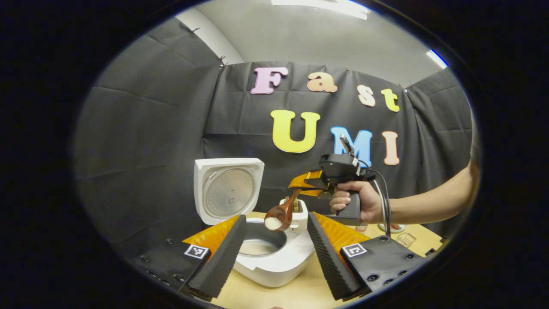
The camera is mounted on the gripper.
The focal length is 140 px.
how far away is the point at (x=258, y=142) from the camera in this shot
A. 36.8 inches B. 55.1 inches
A

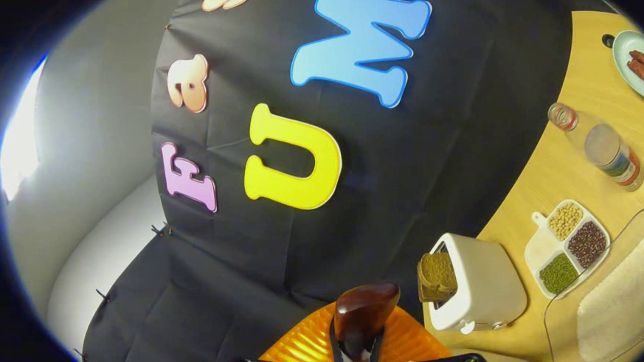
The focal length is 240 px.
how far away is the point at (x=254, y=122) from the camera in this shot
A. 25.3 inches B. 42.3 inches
A

